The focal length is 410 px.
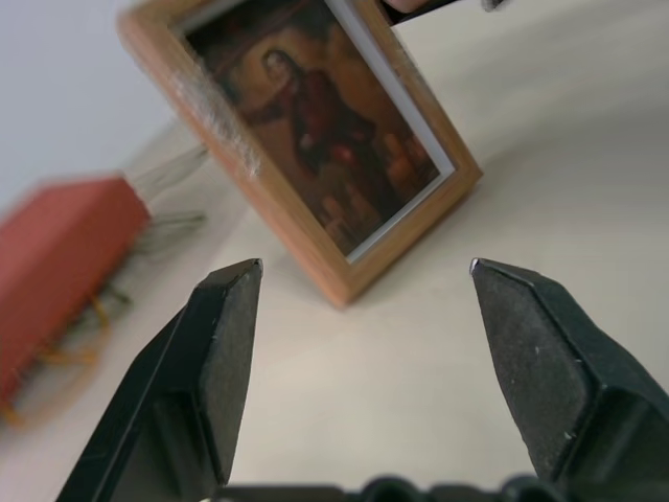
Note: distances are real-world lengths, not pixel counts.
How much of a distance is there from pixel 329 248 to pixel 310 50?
99mm

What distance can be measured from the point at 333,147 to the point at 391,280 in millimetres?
72

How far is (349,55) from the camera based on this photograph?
0.21 meters

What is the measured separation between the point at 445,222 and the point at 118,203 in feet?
0.85

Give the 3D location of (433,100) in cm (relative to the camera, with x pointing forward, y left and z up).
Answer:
(22.5, -5.3, 8.3)

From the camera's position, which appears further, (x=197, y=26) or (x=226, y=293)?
(x=197, y=26)

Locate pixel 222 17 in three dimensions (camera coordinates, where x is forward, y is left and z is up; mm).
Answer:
(188, 52, 109)

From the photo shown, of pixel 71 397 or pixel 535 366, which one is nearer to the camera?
pixel 535 366

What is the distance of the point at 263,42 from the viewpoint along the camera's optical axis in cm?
19.6

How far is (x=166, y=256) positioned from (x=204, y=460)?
0.28 metres

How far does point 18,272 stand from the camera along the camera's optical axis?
26.4 cm

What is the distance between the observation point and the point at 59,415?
0.720ft

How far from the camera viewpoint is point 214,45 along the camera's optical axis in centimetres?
18.6

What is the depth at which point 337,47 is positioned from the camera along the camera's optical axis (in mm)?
210

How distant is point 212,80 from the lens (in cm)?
18.5

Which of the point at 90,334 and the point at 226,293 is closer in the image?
the point at 226,293

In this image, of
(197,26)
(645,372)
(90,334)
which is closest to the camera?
(645,372)

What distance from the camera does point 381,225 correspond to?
21.3 centimetres

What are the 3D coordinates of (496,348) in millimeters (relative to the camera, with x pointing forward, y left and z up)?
(92, -36, -21)

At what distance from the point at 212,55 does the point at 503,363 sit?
175mm

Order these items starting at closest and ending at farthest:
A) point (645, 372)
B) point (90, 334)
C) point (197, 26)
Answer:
point (645, 372), point (197, 26), point (90, 334)

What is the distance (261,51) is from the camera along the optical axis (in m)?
0.20

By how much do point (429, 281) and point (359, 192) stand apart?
5.7 centimetres
